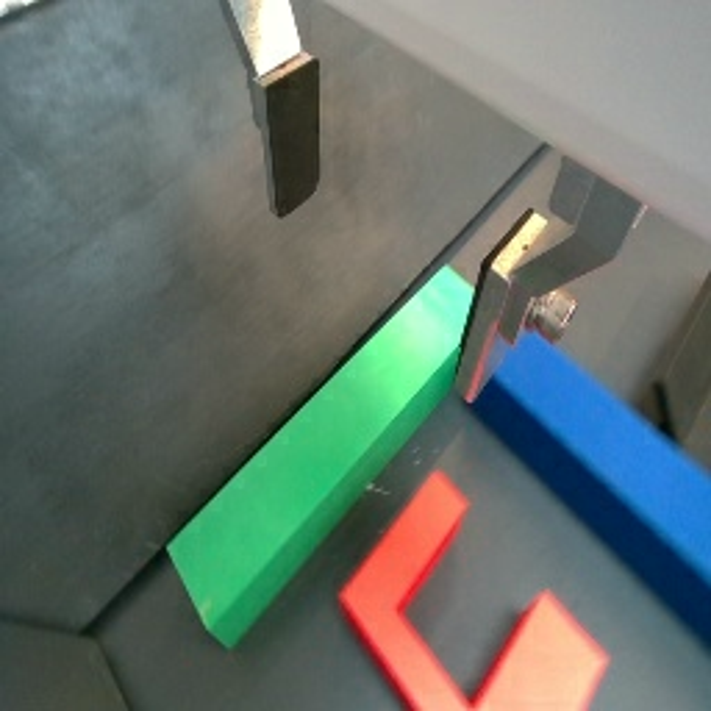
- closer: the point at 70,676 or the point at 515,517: the point at 70,676
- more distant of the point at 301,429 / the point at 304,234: the point at 304,234
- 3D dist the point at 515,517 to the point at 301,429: 13 centimeters
